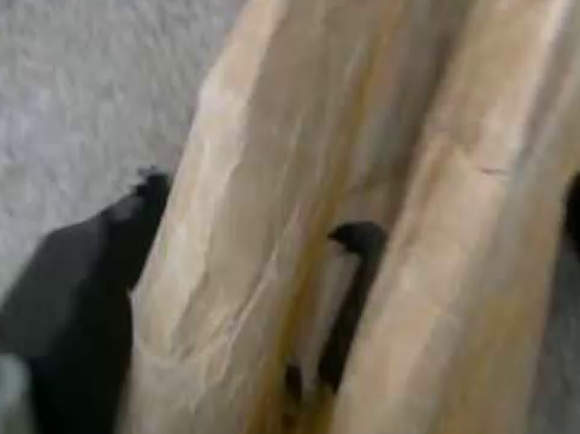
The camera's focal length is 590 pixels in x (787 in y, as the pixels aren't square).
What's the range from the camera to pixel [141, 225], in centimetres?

It's 11.6 centimetres away.

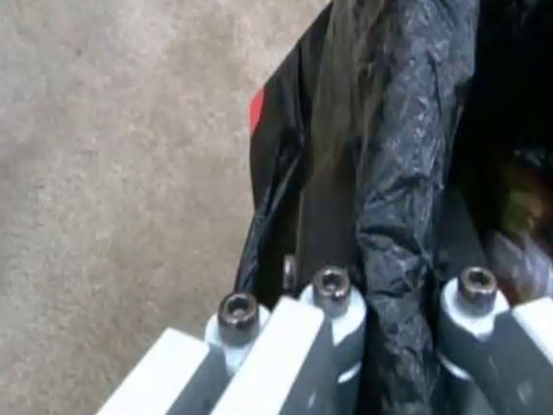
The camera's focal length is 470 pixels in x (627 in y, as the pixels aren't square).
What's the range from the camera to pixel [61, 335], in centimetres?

It's 39.2 centimetres away.

